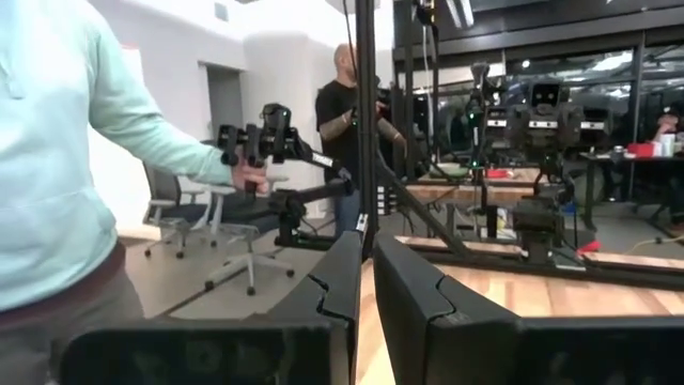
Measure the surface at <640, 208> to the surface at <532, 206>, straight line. Looks like 4.54 m.
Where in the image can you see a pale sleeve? <137, 120>
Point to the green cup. I don't see any green cup in this image.
